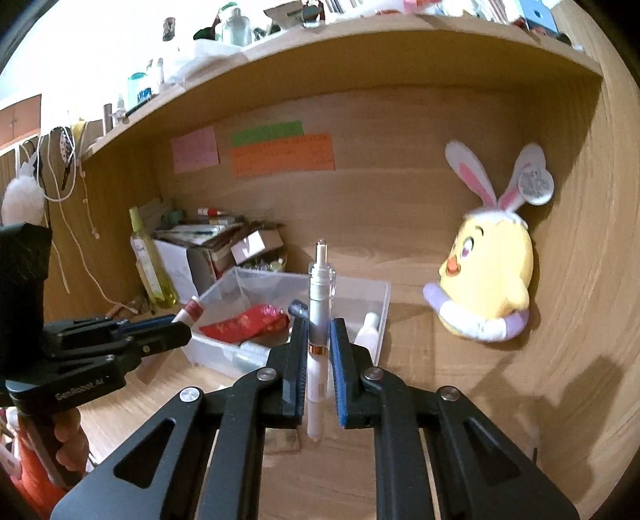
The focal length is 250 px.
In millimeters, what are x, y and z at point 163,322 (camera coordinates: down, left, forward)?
(44, 118, 163)

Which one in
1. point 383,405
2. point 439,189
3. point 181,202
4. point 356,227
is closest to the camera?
point 383,405

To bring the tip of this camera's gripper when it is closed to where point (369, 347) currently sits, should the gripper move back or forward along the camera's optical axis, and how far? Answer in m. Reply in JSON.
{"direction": "forward", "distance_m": 0.175}

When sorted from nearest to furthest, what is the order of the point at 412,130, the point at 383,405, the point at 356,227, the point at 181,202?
1. the point at 383,405
2. the point at 412,130
3. the point at 356,227
4. the point at 181,202

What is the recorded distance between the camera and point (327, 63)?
0.623 ft

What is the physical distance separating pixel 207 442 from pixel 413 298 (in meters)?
0.41

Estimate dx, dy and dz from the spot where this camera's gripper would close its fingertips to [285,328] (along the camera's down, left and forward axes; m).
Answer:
(0.059, 0.046, 0.239)

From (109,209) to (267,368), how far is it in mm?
583

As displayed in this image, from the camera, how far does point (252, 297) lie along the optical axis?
428mm

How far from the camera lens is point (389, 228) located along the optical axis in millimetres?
406

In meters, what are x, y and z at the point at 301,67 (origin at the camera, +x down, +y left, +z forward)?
(-0.203, 0.015, 0.193)

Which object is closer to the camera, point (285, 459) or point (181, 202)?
point (285, 459)

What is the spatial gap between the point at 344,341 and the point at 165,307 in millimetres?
486

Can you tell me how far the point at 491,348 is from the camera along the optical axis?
274 millimetres

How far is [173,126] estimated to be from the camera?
35.3cm

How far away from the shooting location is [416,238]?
39.7cm

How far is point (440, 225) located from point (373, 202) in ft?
0.39

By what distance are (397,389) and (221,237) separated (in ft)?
1.39

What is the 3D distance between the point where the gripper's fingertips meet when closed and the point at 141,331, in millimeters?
121

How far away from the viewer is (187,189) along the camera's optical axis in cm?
51.3

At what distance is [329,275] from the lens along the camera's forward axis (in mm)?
120

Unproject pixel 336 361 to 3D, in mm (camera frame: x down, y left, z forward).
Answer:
(37, -8, 89)

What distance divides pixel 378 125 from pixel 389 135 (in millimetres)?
23

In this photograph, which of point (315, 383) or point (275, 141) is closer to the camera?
point (315, 383)

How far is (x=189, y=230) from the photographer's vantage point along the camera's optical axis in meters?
0.43

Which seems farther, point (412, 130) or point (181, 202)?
point (181, 202)

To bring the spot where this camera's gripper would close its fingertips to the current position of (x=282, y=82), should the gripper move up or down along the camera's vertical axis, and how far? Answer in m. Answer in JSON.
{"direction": "up", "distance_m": 0.260}
